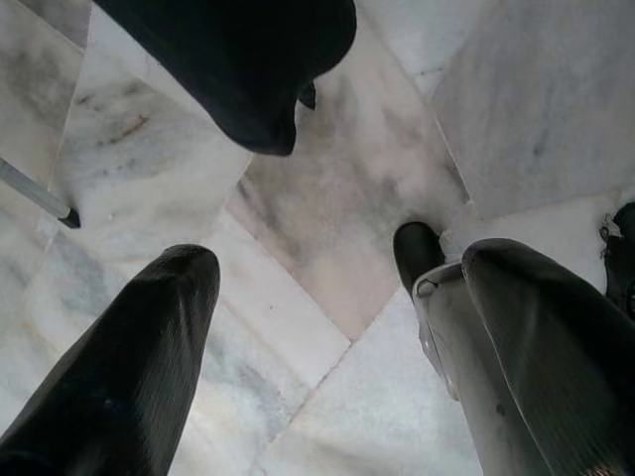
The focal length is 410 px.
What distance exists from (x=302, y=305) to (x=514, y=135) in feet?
1.331

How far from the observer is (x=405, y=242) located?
0.590m

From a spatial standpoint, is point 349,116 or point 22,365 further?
point 22,365

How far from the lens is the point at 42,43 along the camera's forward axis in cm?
68.8

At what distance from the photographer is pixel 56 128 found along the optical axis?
2.307ft

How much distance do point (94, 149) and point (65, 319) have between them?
32.1cm

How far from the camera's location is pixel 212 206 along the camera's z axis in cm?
66.4

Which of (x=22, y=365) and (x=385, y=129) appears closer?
(x=385, y=129)

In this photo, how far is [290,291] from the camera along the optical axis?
0.653 m

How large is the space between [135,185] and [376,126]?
415mm

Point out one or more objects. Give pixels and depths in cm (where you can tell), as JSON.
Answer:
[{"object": "marble floor", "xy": [367, 170], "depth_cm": 61.3}, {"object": "hanging black cloth", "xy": [239, 59]}]

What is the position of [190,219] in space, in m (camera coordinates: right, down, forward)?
(-0.219, -0.031, 0.675)

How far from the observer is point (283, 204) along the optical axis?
0.641 m

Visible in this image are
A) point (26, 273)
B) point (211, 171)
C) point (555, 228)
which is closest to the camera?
point (555, 228)

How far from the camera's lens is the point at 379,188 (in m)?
0.613

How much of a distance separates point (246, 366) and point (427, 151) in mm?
455

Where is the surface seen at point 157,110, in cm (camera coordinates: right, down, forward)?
(-27.0, -21.0, 66.3)

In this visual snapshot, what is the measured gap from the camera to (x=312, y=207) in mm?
633
